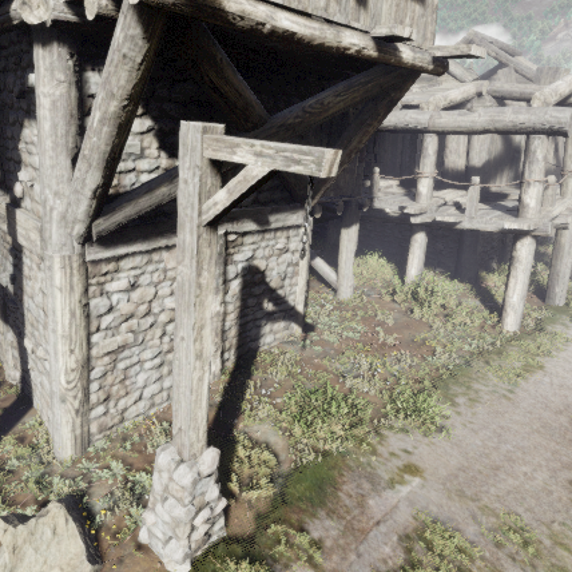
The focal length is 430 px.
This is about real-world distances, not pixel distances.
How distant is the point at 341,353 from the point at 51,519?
18.7 ft

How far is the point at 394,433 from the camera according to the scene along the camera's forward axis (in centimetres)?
703

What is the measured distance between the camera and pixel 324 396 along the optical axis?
7.25 meters

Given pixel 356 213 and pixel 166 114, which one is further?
pixel 356 213

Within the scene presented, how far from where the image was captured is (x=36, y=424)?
22.1ft

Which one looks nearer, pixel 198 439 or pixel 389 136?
pixel 198 439

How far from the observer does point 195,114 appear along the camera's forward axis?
6187 millimetres

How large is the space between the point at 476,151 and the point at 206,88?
10049mm

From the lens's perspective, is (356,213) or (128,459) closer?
(128,459)

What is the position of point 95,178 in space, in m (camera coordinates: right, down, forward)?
(-2.15, -1.21, 4.50)

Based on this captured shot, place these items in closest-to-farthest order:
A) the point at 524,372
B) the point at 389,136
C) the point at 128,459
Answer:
the point at 128,459, the point at 524,372, the point at 389,136

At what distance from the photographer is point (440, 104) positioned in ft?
35.8

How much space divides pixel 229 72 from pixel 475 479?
238 inches

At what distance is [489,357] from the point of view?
924cm

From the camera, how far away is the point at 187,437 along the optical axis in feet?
15.4

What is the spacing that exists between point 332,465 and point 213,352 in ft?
8.90

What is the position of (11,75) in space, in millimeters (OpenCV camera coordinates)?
(-3849, -2945, 5315)

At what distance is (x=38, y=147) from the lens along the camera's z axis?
5.11 metres

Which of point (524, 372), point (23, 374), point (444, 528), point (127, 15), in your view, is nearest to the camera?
point (127, 15)

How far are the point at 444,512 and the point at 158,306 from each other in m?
4.67

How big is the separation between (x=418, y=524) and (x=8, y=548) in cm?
461

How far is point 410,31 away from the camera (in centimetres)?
513

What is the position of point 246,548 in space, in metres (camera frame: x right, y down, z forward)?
(-0.49, 2.95, 5.17)
